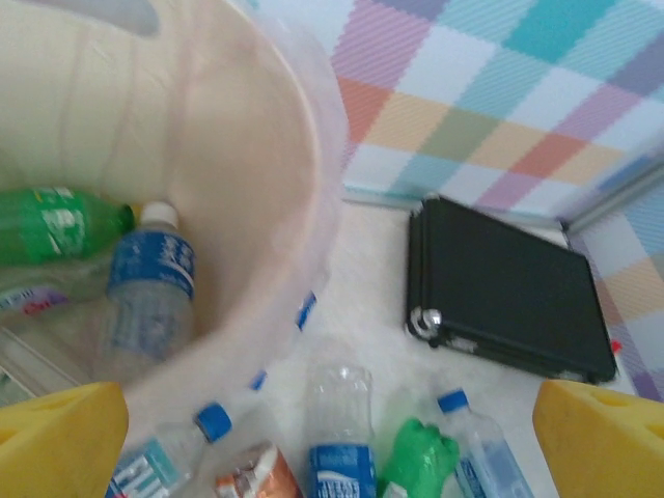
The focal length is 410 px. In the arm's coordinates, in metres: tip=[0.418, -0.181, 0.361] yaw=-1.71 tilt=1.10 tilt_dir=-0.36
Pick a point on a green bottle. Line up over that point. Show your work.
Green bottle: at (52, 223)
Where the gripper would land: (174, 494)
Offset right in the picture ≈ -0.136 m
Offset up in the picture ≈ 0.168 m
Picture right, in the arm's axes = (cos(yaw), sin(yaw)) = (cos(-1.71), sin(-1.71)) = (-0.139, -0.990)
Picture up, in the arm's axes = (-sin(yaw), cos(yaw)) = (0.990, -0.139)
Move = offset right · picture right + offset up · picture up = -0.136 · (-0.139, -0.990) + 0.168 · (0.990, -0.139) = (0.185, 0.111) m
Target = tip + move = (0.418, -0.181) + (0.185, 0.111) = (0.603, -0.070) m
Distance to move = √(0.185² + 0.111²) = 0.216 m
Lined up to begin with (within 0.02 m)? 0.216 ≥ 0.02, so no
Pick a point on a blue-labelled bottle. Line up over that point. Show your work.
Blue-labelled bottle: at (150, 275)
Where the gripper would land: (174, 494)
Offset right in the picture ≈ -0.057 m
Offset up in the picture ≈ 0.131 m
Picture right, in the arm's axes = (cos(yaw), sin(yaw)) = (cos(-1.71), sin(-1.71)) = (-0.139, -0.990)
Picture up, in the arm's axes = (-sin(yaw), cos(yaw)) = (0.990, -0.139)
Move = offset right · picture right + offset up · picture up = -0.057 · (-0.139, -0.990) + 0.131 · (0.990, -0.139) = (0.138, 0.038) m
Target = tip + move = (0.418, -0.181) + (0.138, 0.038) = (0.556, -0.143) m
Distance to move = √(0.138² + 0.038²) = 0.143 m
Lined up to begin with (within 0.02 m)? 0.143 ≥ 0.02, so no
